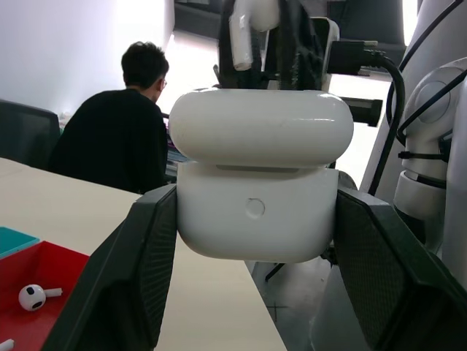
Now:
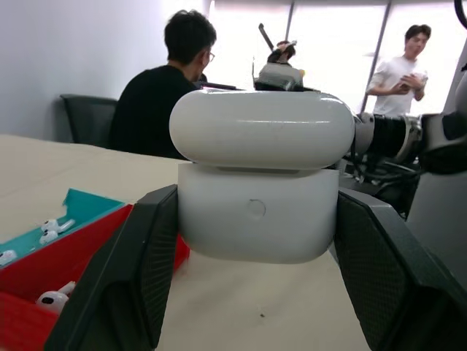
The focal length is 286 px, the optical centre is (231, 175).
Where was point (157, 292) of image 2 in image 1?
on the gripper
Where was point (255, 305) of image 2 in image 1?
out of view
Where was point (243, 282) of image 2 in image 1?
[165, 335]
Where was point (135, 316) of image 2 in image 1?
on the gripper
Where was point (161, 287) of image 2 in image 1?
on the gripper
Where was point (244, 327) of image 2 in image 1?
out of view
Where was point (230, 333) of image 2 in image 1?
out of view
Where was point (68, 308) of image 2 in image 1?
on the gripper
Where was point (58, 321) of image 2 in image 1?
on the gripper
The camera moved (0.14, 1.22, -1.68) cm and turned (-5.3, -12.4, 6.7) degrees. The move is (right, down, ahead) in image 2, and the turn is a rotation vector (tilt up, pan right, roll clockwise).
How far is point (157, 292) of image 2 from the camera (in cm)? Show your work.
In image 1: it moves with the camera, so can't triangulate
Depth by eye ≈ 7.0 cm
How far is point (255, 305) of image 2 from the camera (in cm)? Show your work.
In image 1: out of view, so can't triangulate
Depth by eye ≈ 23.6 cm
